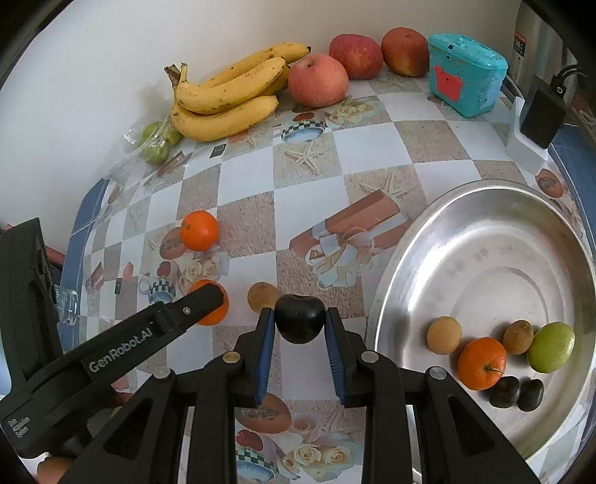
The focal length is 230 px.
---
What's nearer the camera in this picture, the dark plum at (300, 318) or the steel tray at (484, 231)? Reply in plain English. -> Of the steel tray at (484, 231) and the dark plum at (300, 318), the one nearer the lens is the dark plum.
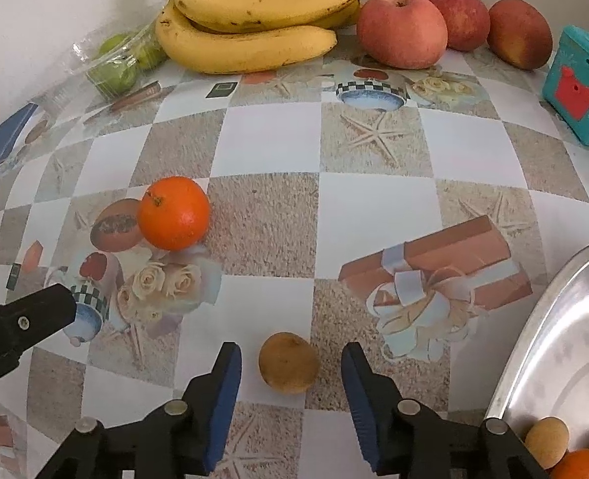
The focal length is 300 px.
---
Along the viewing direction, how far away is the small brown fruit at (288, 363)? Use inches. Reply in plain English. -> The small brown fruit at (288, 363) lies at roughly 4.4 in from the camera.
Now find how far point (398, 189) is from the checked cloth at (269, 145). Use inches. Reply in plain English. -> Measured in 3D, the distance from the checked cloth at (269, 145) to point (398, 189) is 3.2 in.
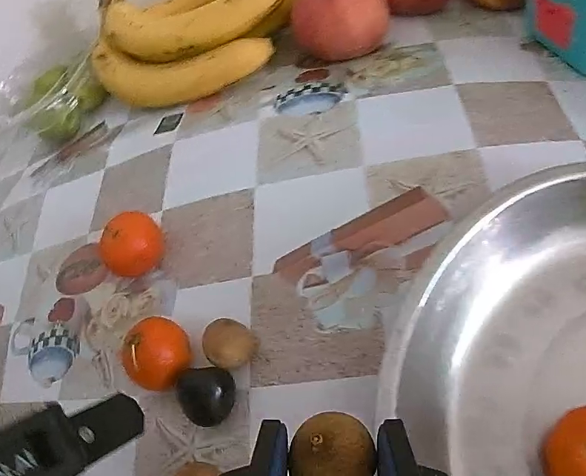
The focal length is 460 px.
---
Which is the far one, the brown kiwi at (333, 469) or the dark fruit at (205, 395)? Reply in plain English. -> Comparing the brown kiwi at (333, 469) with the dark fruit at (205, 395), the object at greater depth is the dark fruit.
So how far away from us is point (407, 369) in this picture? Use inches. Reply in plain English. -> The camera is separated from point (407, 369) by 6.3 in.
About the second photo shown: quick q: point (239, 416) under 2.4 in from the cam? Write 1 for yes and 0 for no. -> 0
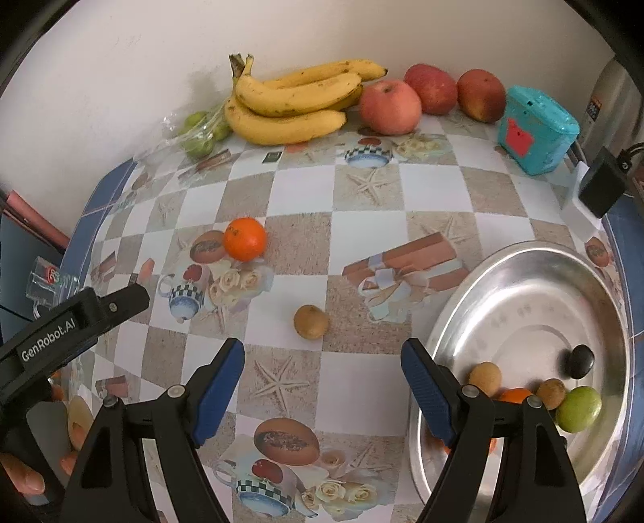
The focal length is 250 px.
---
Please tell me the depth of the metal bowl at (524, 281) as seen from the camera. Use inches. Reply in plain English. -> The camera's distance to the metal bowl at (524, 281) comes out to 6.0 in.
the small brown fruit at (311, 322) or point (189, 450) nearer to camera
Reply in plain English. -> Comparing the small brown fruit at (311, 322) with point (189, 450), the nearer to the camera is point (189, 450).
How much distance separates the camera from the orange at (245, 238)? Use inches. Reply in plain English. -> The depth of the orange at (245, 238) is 7.9 in.
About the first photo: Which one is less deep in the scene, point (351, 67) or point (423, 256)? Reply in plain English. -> Between point (351, 67) and point (423, 256), the one closer to the camera is point (423, 256).
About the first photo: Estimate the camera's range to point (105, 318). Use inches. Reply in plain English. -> Point (105, 318) lies at roughly 10.2 in from the camera.
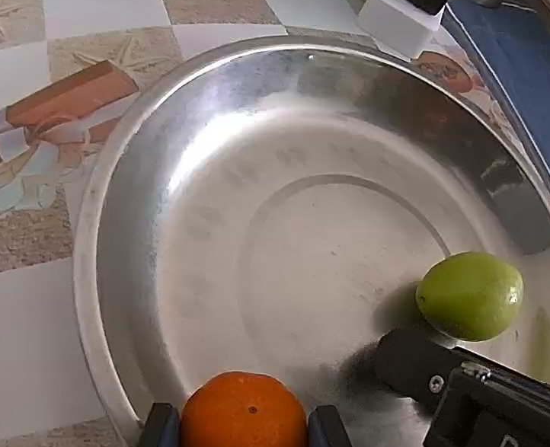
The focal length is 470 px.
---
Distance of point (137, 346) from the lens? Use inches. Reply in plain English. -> The z-distance from the camera to point (137, 346) is 5.5 in.
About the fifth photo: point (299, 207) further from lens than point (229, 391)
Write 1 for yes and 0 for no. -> 1
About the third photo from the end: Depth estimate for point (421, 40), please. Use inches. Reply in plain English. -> The image puts point (421, 40) at a depth of 12.4 in.
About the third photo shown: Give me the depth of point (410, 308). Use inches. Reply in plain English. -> From where the picture was taken, point (410, 308) is about 6.7 in away.
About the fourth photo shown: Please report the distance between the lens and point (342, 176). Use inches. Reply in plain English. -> Relative to the camera, point (342, 176) sits at a depth of 9.3 in.
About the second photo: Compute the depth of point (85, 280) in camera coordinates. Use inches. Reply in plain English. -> The estimated depth of point (85, 280) from the camera is 6.6 in.
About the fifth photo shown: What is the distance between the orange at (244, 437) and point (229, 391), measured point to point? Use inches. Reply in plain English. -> Measured in 3D, the distance from the orange at (244, 437) to point (229, 391) is 0.5 in.
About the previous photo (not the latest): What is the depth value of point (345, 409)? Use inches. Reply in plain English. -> The image puts point (345, 409) at a depth of 6.3 in.
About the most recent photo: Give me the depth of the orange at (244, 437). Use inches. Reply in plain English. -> From the look of it, the orange at (244, 437) is 4.0 in from the camera.
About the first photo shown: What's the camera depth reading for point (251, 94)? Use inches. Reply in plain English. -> Looking through the camera, point (251, 94) is about 8.9 in away.
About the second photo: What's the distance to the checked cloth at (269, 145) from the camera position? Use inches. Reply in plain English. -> Seen from the camera, the checked cloth at (269, 145) lies at a depth of 7.3 in.
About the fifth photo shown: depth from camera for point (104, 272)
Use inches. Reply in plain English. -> Point (104, 272) lies at roughly 5.4 in from the camera.
